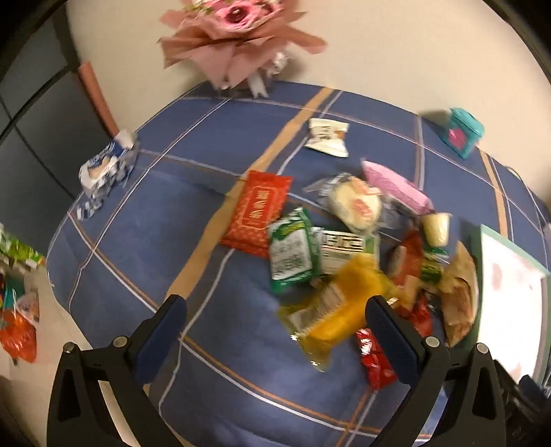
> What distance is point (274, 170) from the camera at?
Looking through the camera, point (274, 170) is about 28.3 cm away.
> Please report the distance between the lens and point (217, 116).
The distance from the camera to point (217, 116) is 38.2 cm.
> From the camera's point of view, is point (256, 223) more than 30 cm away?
no
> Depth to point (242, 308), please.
Measured from the camera, point (242, 308) is 19.9 cm away.
